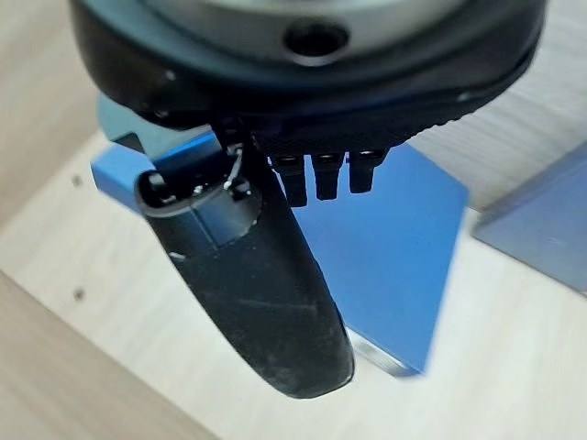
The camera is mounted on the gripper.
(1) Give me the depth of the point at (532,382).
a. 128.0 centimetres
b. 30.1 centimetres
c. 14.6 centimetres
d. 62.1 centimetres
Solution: b
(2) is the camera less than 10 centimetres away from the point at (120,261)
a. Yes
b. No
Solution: b
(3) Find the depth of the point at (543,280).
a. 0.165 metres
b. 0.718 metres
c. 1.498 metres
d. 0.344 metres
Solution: d
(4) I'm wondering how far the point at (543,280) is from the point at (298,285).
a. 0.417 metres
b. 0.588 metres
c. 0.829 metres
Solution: a
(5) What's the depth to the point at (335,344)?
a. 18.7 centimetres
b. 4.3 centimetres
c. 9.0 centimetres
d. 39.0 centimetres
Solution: c
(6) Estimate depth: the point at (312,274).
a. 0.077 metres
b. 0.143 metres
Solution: a
